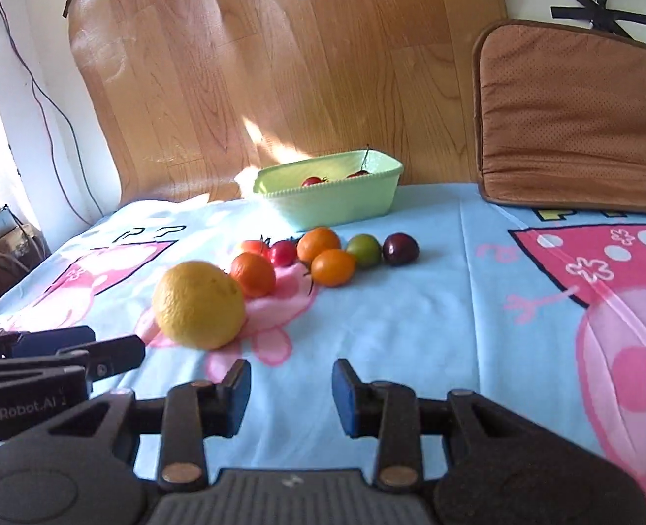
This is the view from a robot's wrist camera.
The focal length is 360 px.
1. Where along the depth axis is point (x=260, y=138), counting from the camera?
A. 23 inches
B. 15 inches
A.
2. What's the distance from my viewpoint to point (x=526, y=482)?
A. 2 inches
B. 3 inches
A.
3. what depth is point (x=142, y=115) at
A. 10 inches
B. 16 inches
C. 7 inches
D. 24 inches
D.
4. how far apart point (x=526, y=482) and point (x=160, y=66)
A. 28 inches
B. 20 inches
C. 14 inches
A.
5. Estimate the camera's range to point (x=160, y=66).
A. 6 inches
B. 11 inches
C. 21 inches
C.
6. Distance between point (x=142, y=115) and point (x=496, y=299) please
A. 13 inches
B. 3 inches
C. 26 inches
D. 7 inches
C.
